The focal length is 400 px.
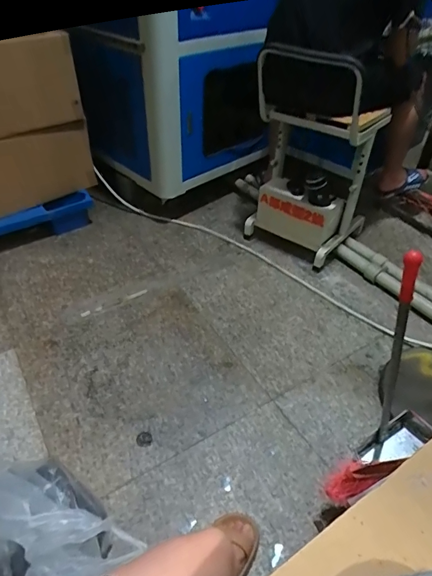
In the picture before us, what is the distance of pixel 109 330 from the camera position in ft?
4.52

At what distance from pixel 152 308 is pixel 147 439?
1.642 feet

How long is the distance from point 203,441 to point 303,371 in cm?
39.1

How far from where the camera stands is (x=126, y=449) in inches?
42.35

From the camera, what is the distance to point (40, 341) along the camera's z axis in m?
1.34

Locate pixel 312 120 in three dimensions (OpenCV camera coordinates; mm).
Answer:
(335, -583, 1383)

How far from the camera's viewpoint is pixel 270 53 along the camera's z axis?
3.778 ft

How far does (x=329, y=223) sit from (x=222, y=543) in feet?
4.06

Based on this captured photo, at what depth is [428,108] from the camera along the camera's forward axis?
181.7 cm

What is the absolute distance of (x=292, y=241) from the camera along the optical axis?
5.332 feet

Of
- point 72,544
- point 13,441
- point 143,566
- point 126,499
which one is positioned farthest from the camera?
point 13,441

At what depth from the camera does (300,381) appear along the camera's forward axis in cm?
123.8

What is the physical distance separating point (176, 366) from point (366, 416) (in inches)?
22.92

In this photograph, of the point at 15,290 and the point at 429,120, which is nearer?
the point at 15,290

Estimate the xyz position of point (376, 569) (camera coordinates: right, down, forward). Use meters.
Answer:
(0.154, 0.270, 0.382)

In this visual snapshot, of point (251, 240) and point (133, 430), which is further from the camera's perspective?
point (251, 240)

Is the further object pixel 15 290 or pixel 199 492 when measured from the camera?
pixel 15 290

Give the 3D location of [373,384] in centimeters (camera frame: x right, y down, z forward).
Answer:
(48.8, 30.0, 123.1)

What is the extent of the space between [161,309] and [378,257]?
88.6 centimetres

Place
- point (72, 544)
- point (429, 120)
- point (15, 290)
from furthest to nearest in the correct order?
point (429, 120), point (15, 290), point (72, 544)

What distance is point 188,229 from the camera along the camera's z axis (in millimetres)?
1771

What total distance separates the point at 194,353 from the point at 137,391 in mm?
217

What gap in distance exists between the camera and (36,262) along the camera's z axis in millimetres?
1667
